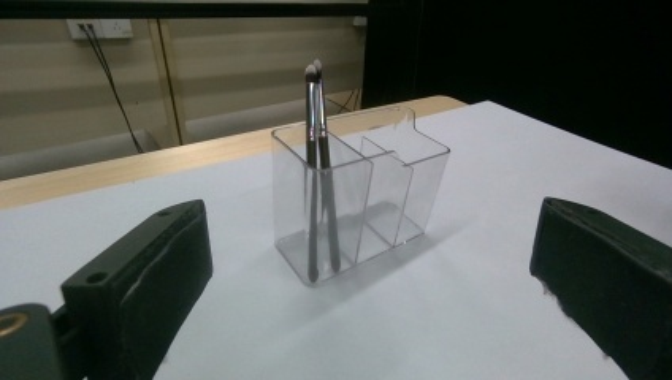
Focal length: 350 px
Find the distance between the organizer located at column 389, row 197 and point column 442, row 222. Round it. Answer: 4 inches
If I drew a straight line from the brushes located at column 317, row 149 to point column 91, row 222, how long would it be? Round it. Answer: 8 inches
Now find how far point column 270, row 200 is from point column 360, row 65. Round it. Answer: 67 inches
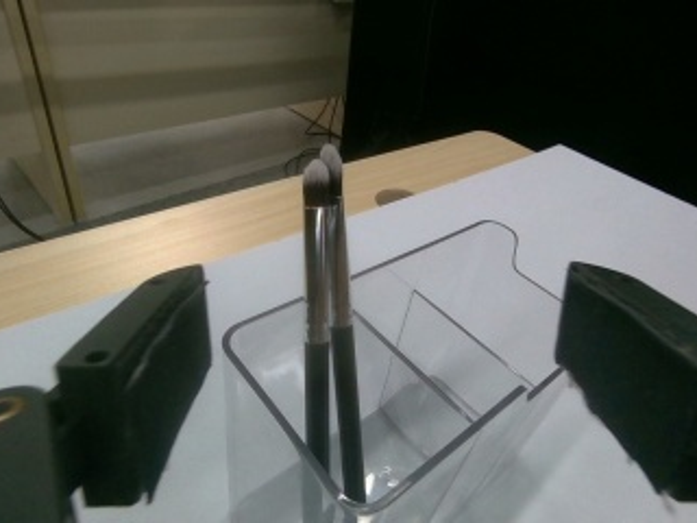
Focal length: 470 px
Find the distance between the organizer located at column 443, row 351 and point column 221, row 441. Round it. Answer: 4 inches
If I drew a straight line from point column 626, row 356 to point column 64, row 114, how long would it be? Round it. Answer: 55 inches
Now find how far point column 589, row 107 is from point column 685, row 258. Round it. Answer: 29 inches
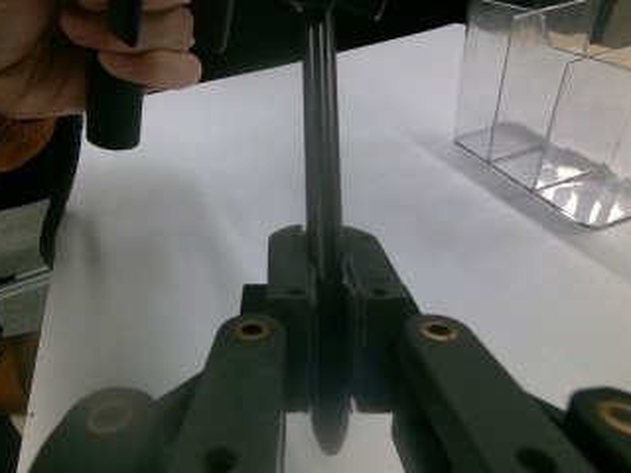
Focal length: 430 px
Find the distance between point column 87, row 255 and point column 344, row 452. Round it. Answer: 8 inches
If I drew a straight line from point column 103, row 280 to point column 507, row 316, how long would it be? Round it. Answer: 9 inches
Now find how far point column 444, row 111 is from point column 596, row 196. Round it. Answer: 7 inches
